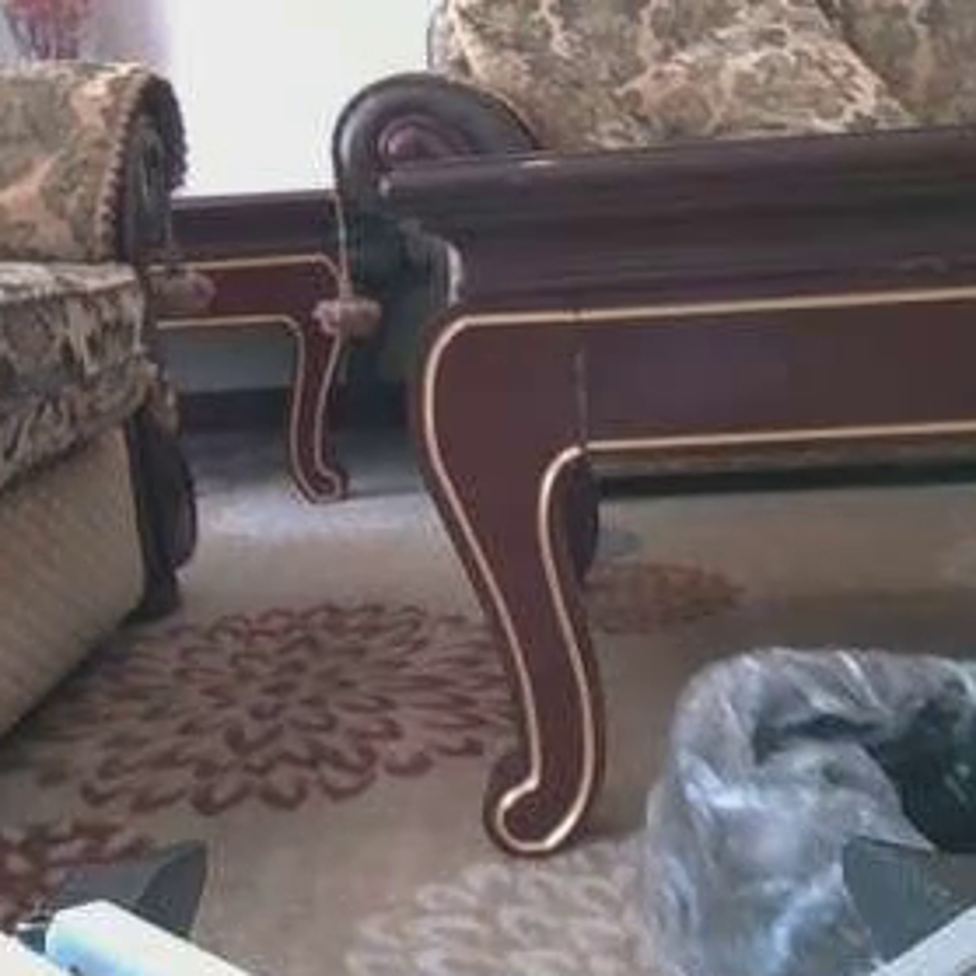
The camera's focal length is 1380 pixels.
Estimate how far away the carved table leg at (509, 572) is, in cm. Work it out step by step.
Physical size ≈ 40.2 cm
Edges: (490, 320), (532, 850)
Size in pixels = √((532 − 490)² + (850 − 320)²) = 532 px
Distance = focal length × physical size / size in pixels = 1380 × 40.2 / 532 = 104.3 cm
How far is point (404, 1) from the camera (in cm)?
287.7
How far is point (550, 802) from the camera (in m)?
1.045
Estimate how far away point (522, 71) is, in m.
2.158
